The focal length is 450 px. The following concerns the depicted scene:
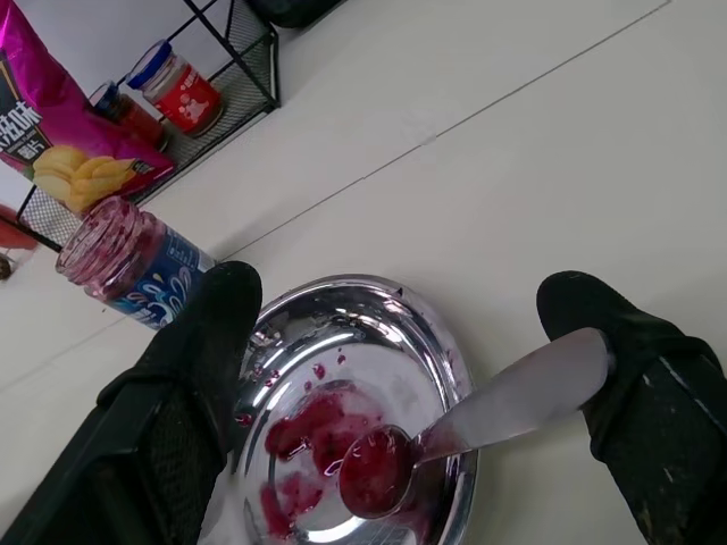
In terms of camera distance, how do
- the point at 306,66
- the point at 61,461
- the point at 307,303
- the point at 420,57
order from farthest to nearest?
1. the point at 306,66
2. the point at 420,57
3. the point at 307,303
4. the point at 61,461

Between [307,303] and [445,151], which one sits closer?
[307,303]

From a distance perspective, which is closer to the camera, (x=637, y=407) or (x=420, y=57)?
(x=637, y=407)

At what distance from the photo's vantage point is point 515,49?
0.26 metres

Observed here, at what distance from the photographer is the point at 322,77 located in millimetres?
385

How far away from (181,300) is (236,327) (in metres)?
0.18

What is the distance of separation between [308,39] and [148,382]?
1.530 feet

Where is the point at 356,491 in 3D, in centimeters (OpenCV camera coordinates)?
(0.0, 7.3, 14.9)

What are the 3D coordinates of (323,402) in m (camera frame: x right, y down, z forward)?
(-0.015, 0.057, 0.197)

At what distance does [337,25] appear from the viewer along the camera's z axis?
0.43m

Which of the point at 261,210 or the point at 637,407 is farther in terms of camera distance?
the point at 261,210

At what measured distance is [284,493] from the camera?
18.3 cm

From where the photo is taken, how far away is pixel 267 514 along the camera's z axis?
181mm

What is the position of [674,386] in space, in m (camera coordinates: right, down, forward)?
(0.044, 0.016, 0.061)

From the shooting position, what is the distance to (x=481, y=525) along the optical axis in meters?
0.14

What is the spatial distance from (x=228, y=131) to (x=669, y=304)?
382mm

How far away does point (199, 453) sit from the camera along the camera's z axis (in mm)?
70

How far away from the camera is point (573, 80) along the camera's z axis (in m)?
0.23

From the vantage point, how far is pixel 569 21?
0.25 metres

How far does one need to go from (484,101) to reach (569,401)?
21.8cm

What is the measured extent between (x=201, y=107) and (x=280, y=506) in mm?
401

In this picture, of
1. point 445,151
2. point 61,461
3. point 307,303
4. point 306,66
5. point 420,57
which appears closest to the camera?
point 61,461

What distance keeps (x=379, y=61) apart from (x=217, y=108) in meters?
0.21
